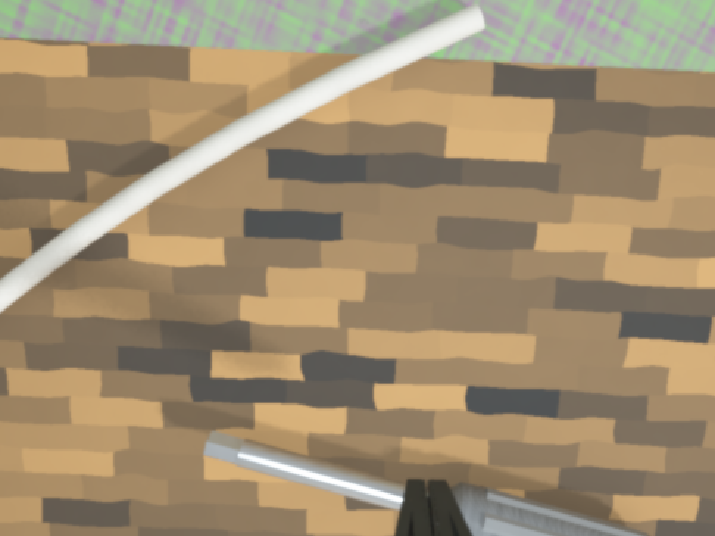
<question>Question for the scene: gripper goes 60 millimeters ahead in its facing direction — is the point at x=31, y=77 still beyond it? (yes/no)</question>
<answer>no</answer>
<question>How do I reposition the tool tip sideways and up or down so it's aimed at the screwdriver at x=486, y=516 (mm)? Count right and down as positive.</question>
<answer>[+18, +17]</answer>
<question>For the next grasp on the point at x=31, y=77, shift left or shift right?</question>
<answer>left</answer>
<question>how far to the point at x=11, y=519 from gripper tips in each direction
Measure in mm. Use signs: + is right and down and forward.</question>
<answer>[-128, +28, +37]</answer>
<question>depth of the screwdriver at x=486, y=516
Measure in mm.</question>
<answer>171</answer>
